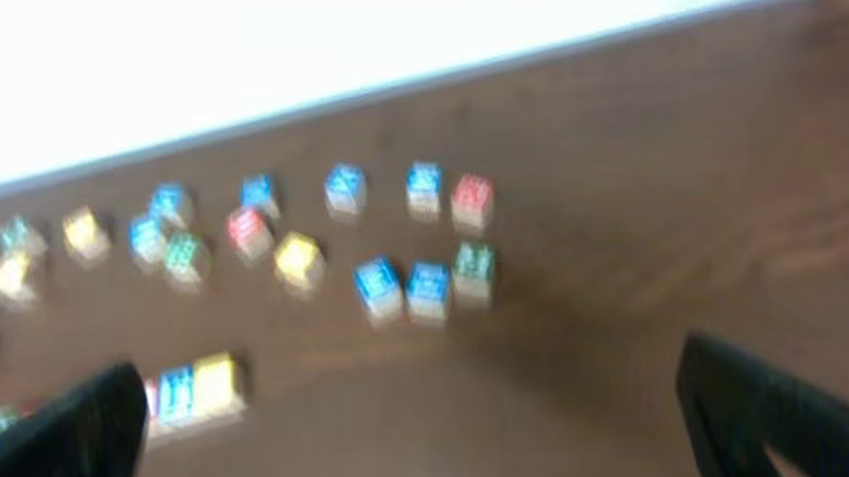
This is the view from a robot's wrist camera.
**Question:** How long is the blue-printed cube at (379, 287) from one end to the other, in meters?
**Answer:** around 0.051m

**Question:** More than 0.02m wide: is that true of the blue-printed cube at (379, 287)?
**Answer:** Yes.

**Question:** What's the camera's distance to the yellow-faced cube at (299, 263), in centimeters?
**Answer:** 46.5cm, roughly.

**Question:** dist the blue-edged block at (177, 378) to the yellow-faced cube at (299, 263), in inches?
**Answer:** About 5.2in.

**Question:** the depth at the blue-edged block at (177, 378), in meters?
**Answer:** Roughly 0.414m.

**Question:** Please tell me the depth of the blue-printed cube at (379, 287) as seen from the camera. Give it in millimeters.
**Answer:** Roughly 434mm from the viewpoint.

